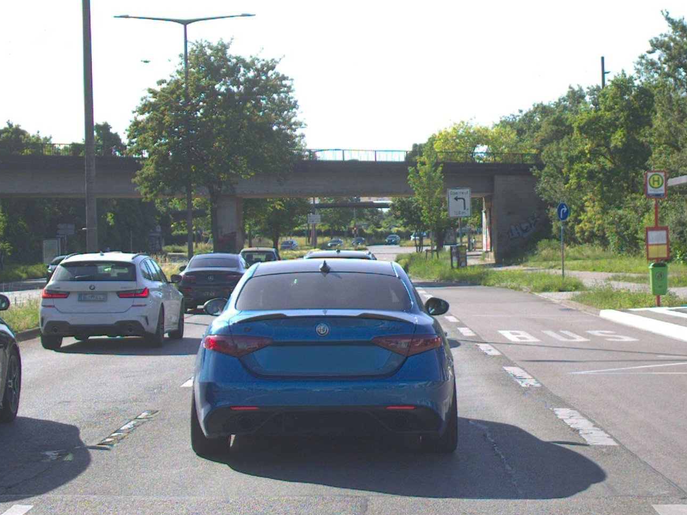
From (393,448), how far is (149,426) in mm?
4041

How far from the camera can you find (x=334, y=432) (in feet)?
38.6

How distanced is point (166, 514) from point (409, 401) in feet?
6.35

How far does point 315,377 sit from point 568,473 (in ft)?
6.28

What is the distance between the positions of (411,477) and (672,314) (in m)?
25.5

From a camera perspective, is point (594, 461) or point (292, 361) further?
point (594, 461)

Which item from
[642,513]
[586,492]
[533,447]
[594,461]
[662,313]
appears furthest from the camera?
[662,313]

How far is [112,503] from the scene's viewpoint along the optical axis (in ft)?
35.6

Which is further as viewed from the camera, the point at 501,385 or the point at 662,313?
the point at 662,313

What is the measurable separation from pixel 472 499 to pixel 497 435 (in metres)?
3.75

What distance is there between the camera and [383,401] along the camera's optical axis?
11.7 metres

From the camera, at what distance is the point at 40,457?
43.3 feet

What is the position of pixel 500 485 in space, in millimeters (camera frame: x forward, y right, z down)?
(11758, 1015, 1466)

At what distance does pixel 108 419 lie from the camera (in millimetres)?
16185

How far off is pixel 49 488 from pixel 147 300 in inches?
584

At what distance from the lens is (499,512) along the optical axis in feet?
34.8

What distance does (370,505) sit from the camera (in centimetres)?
1085

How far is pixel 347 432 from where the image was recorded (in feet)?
38.6

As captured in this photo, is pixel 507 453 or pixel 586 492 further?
pixel 507 453

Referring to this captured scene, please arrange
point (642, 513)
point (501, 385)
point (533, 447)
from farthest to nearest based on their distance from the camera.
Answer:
point (501, 385), point (533, 447), point (642, 513)

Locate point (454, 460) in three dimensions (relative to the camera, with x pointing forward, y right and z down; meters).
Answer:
(12.50, 0.76, 1.39)

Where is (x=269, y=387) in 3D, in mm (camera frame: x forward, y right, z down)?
(11824, -483, 837)

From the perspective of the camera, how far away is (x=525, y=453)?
13.5 m
